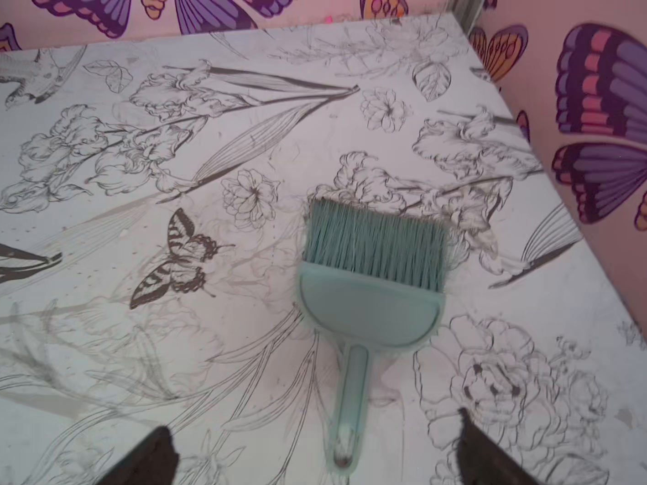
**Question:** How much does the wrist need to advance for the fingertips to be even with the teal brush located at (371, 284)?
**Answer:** 15.6 centimeters

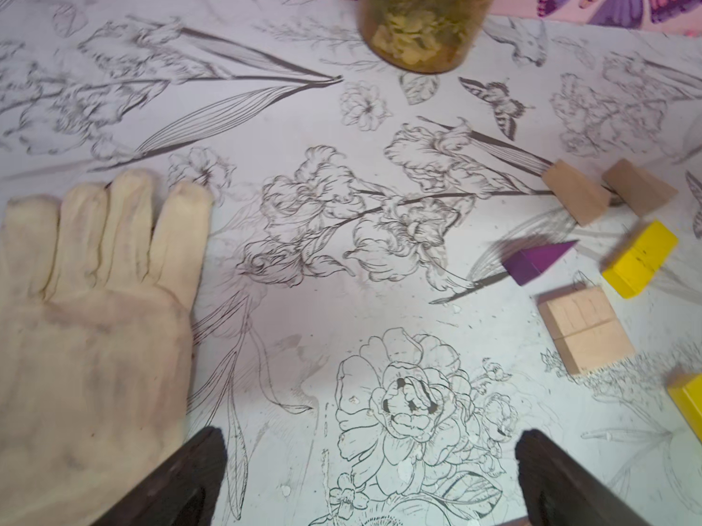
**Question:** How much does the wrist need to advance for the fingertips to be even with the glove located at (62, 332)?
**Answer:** 10.6 centimeters

